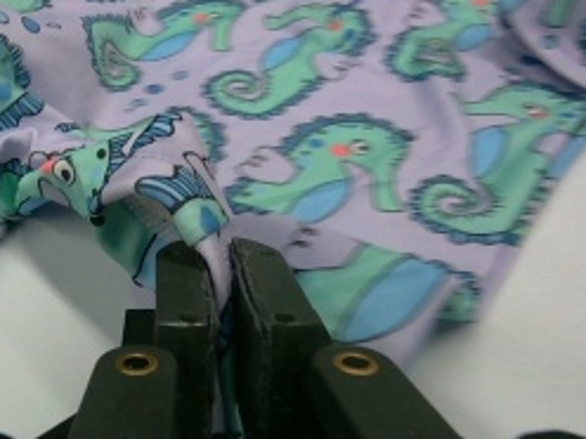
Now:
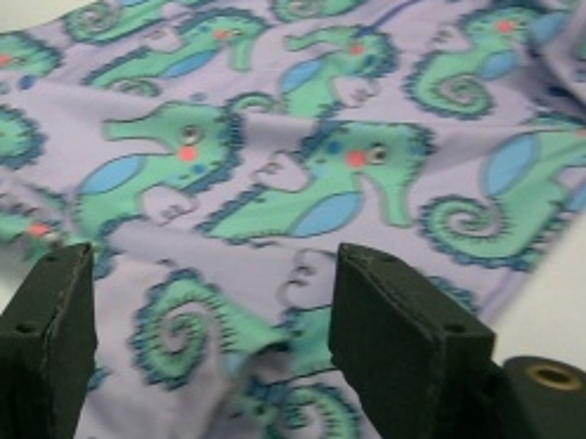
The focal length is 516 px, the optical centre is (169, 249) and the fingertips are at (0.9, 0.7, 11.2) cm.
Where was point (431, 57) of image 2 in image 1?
[408, 32]
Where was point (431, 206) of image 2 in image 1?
[420, 189]
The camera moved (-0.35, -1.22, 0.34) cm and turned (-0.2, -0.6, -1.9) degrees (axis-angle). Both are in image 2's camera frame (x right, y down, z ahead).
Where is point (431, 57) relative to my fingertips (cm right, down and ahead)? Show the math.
Match in image 1: (408, 32)
Lens distortion: small
Corrected for the turn = (408, 32) rotated by (0.2, 0.6, 1.9) degrees = (422, 37)
Disparity in y = 37 - 57 = -20 px
Pixels from centre = 37 - 249 = -212 px
Depth = (focal length × move down - pixels from centre × move ahead) / disparity = (516 × (-1.22) - (-212) × 0.34) / (-20) = (-629.52 - (-72.08)) / (-20) = -557.44 / (-20) = 27.9 cm
Right of the camera ≈ 14.3 cm
Down from the camera ≈ -10.5 cm
Offset = (right, down, depth) - fingertips = (14.3, -10.5, 27.9) - (0.9, 0.7, 11.2) = (13.4, -11.2, 16.7) cm
Between the fingers? no
